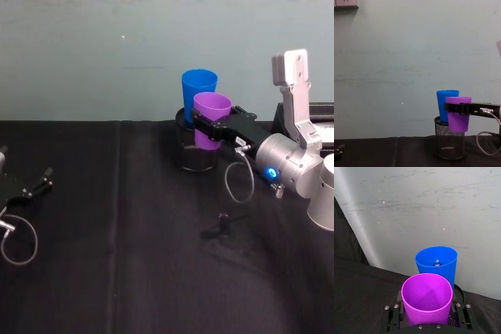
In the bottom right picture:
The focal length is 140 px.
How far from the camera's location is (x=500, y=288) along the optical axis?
0.659 m

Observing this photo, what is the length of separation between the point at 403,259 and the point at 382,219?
285 millimetres

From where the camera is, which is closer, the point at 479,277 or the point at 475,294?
the point at 475,294

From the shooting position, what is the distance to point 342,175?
0.764 meters

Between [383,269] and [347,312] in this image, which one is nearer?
[347,312]

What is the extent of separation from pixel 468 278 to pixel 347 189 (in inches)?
33.73

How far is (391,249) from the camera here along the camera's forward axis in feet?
2.971

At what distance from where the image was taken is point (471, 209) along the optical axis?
53.2cm

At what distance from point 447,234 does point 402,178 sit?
0.321 m

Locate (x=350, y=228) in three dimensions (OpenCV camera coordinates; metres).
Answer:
(-0.416, -0.134, 0.838)

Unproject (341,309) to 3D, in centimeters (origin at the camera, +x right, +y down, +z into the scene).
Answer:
(-21.3, 16.6, 37.9)

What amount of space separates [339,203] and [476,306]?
3.090 ft

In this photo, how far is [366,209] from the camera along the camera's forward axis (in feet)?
2.665

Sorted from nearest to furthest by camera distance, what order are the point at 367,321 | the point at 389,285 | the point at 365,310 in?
the point at 367,321 < the point at 365,310 < the point at 389,285

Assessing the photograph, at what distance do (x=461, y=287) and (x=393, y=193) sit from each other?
62.0cm

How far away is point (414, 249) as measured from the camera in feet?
2.610

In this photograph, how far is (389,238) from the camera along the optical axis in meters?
0.851

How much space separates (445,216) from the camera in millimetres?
599

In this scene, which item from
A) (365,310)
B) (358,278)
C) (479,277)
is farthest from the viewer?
(479,277)

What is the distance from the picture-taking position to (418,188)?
0.593 meters

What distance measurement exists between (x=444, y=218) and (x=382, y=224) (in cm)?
39.4

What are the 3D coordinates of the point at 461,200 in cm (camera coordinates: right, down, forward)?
(17.2, -19.4, 53.1)
